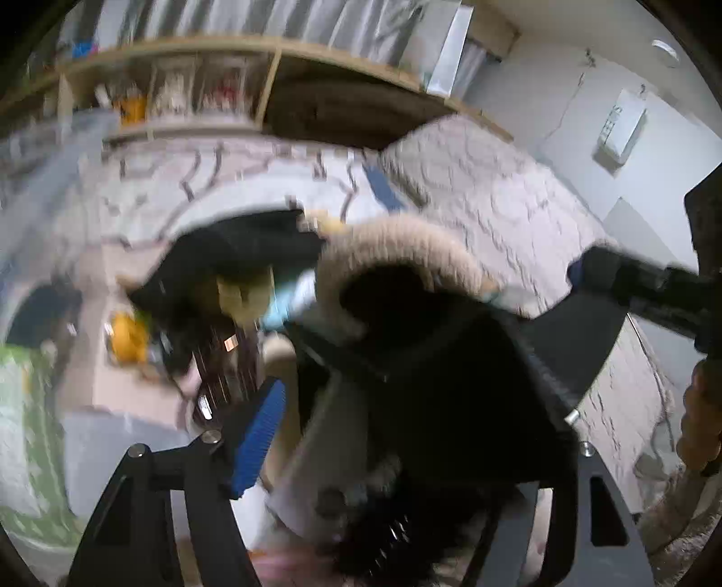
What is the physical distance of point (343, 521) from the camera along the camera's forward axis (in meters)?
0.169

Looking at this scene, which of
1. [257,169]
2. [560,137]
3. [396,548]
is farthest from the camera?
[560,137]

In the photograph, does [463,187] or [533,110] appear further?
[533,110]

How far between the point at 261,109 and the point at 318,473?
856mm

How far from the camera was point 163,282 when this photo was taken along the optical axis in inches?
7.08

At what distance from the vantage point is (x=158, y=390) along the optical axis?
0.665 feet

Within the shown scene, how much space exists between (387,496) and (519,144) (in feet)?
4.384

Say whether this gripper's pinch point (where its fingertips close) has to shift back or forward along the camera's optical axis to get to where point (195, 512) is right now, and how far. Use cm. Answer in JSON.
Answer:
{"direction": "back", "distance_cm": 8.5}

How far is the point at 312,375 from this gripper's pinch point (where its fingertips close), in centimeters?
12.9

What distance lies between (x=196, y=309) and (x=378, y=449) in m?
0.201

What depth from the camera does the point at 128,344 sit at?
186 mm

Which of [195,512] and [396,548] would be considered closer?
[195,512]

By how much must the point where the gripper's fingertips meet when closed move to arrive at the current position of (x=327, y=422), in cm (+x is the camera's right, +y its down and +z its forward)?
(-2.4, 5.6, 8.0)

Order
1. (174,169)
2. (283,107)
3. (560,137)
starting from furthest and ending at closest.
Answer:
(560,137) > (283,107) > (174,169)

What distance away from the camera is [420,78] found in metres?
0.654

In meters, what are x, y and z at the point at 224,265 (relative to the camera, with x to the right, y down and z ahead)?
(-0.113, -0.037, 0.213)

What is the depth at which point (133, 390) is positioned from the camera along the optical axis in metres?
0.190

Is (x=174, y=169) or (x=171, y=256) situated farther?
(x=174, y=169)

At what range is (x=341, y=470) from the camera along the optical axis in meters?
0.195

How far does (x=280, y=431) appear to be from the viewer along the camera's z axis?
20.2 cm

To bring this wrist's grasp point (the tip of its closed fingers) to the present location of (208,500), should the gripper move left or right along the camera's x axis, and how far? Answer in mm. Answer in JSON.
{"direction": "left", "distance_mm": 37}

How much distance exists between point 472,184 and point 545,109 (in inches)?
30.41

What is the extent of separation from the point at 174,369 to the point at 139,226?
10.64 inches

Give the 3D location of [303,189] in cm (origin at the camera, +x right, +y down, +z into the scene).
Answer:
(-10.7, -23.7, 50.6)

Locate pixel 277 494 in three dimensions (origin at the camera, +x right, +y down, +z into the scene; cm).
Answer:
(-5.7, 13.1, 15.9)

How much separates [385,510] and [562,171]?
47.82 inches

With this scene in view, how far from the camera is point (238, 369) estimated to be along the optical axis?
0.684 ft
